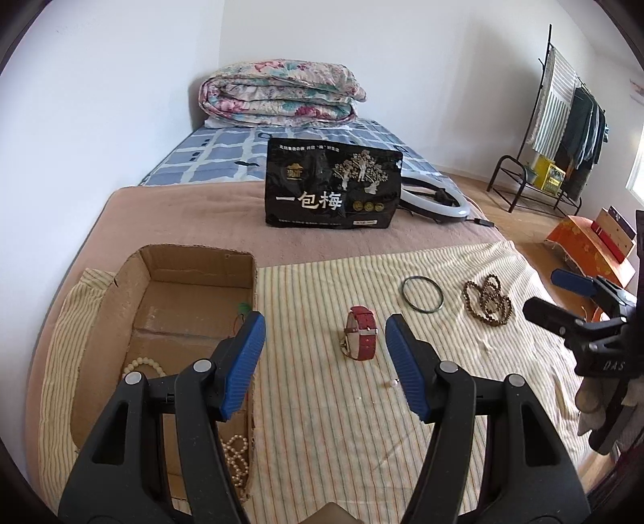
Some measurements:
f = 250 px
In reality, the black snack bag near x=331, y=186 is 5.9 inches wide.
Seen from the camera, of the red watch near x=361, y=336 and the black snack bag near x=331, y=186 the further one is the black snack bag.
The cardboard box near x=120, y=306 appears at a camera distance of 8.4 inches.
